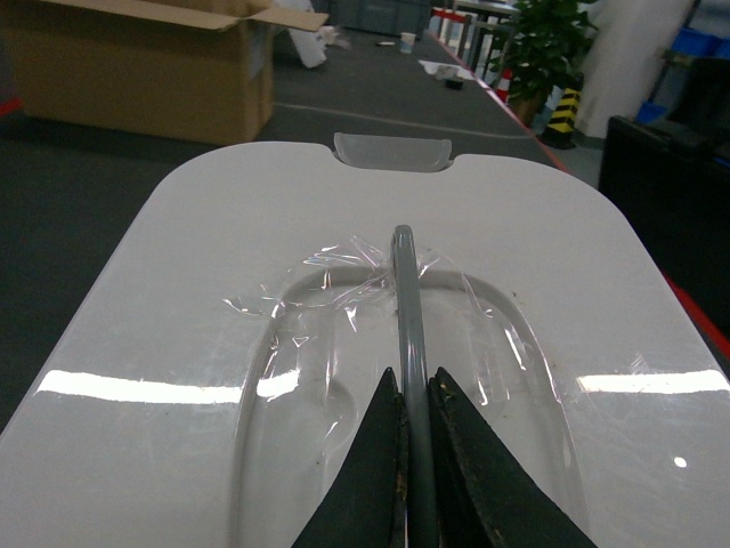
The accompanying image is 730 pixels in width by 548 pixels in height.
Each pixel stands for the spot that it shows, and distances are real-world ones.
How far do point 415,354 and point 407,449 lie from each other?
1.09 inches

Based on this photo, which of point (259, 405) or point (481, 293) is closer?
point (259, 405)

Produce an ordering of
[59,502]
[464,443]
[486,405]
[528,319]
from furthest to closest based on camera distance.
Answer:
[528,319], [486,405], [59,502], [464,443]

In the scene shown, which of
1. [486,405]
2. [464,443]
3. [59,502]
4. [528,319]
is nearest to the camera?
[464,443]

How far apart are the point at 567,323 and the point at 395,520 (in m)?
0.122

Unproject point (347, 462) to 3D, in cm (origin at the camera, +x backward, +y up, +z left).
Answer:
(-7.3, -2.8, 0.4)

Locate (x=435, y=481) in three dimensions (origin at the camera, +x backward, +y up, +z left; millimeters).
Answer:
(-79, -34, -10)

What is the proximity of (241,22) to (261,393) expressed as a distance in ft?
2.926

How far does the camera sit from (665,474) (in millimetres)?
127

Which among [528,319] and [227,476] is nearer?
[227,476]

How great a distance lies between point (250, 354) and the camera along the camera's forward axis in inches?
5.64

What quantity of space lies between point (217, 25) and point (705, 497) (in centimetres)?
86.4

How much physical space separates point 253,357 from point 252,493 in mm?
40

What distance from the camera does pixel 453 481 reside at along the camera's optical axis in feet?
0.235

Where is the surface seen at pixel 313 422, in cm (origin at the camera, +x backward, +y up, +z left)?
(-13.3, -4.0, 1.8)

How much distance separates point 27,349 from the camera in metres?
0.446

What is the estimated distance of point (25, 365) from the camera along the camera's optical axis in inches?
16.40

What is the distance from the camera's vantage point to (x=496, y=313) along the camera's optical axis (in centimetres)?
16.5

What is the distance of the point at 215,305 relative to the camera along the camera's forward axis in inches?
6.12

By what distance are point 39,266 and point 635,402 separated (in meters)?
0.677

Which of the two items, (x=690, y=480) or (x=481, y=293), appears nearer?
(x=690, y=480)

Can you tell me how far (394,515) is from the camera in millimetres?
64

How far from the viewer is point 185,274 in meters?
0.165
